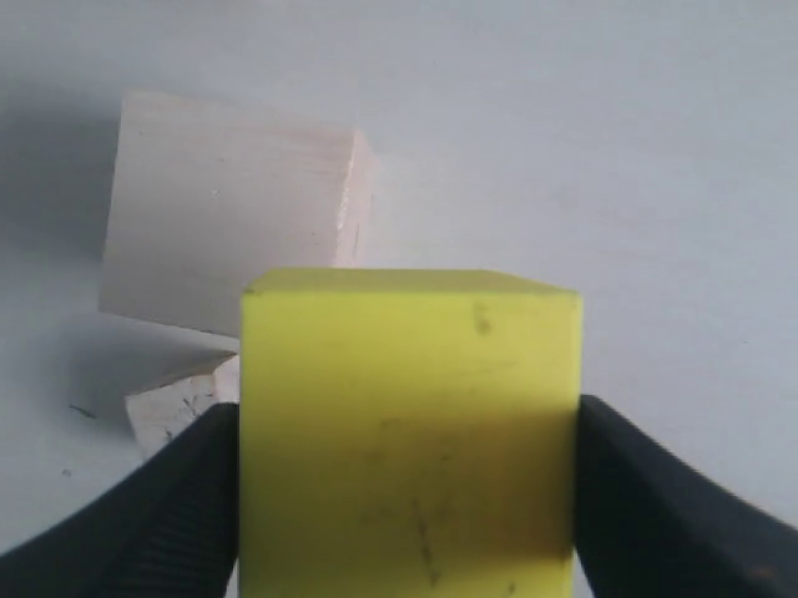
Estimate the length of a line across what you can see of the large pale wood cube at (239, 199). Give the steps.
Physical size: about 7.7 cm
Opposite edges: (222, 333), (252, 108)
Size in the image = sqrt((252 - 222)^2 + (333 - 108)^2) = 227 px
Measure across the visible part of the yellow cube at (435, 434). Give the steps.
Physical size: about 5.3 cm
Opposite edges: (241, 432), (573, 436)
Size in the image = sqrt((573 - 241)^2 + (436 - 432)^2) = 332 px
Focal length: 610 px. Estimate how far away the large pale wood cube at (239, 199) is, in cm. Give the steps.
Distance = focal length * physical size / size in the image = 610 * 7.7 / 227 = 20.7 cm
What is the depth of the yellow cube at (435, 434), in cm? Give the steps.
Distance = focal length * physical size / size in the image = 610 * 5.3 / 332 = 9.7 cm
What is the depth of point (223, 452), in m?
0.101
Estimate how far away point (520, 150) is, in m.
0.280
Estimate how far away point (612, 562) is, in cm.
9.0
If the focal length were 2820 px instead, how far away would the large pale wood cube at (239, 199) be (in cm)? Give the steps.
Distance = focal length * physical size / size in the image = 2820 * 7.7 / 227 = 95.7 cm
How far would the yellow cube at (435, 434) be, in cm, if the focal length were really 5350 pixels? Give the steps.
Distance = focal length * physical size / size in the image = 5350 * 5.3 / 332 = 85.4 cm
